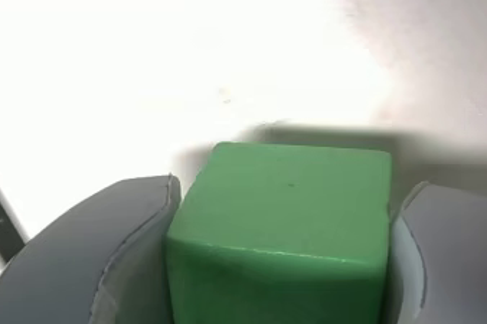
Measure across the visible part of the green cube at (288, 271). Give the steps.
Real size ≈ 3.8 cm
Endpoints: (166, 266), (387, 276)
Size in the image = √((387 - 166)² + (276 - 266)²) = 221 px
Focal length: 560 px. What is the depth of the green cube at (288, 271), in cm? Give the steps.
Distance = focal length · real size / size in the image = 560 · 3.8 / 221 = 9.6 cm
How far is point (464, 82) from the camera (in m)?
0.126
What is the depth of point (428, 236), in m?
0.087
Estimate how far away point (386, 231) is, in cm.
9.8
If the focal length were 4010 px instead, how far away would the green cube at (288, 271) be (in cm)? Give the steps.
Distance = focal length · real size / size in the image = 4010 · 3.8 / 221 = 69.0 cm
